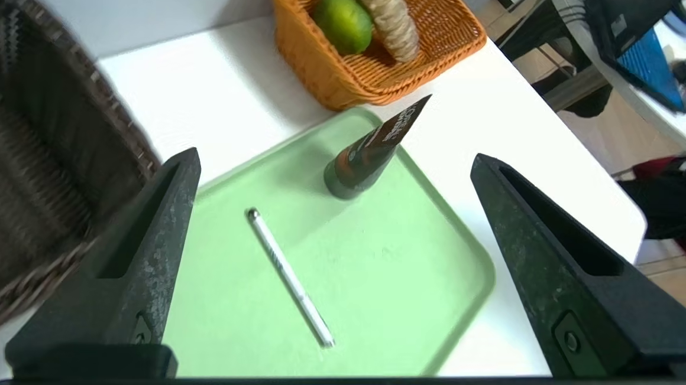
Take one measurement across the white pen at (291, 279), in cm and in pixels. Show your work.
Real span ~ 14.1 cm
Opposite edges: (249, 209), (331, 346)
Span in pixels = sqrt((331 - 249)**2 + (346 - 209)**2) = 160 px
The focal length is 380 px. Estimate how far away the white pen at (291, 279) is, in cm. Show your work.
Depth = focal length * real span / span in pixels = 380 * 14.1 / 160 = 33.5 cm
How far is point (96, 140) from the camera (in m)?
0.261
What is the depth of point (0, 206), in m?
0.277
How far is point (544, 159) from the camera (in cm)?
60.5
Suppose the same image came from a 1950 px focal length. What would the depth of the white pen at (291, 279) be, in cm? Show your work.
Depth = focal length * real span / span in pixels = 1950 * 14.1 / 160 = 171.8 cm
